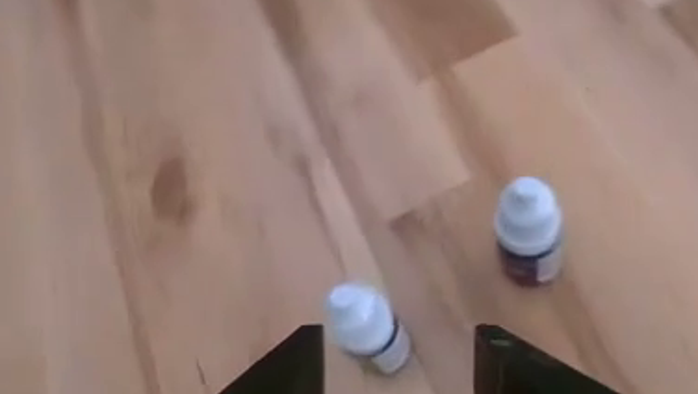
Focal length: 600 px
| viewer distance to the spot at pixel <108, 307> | 0.232m. |
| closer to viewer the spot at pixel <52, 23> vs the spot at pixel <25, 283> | The spot at pixel <25, 283>. |
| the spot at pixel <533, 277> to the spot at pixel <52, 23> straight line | 0.290m. |
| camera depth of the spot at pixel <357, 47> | 0.261m. |
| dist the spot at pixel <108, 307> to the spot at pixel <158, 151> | 0.072m. |
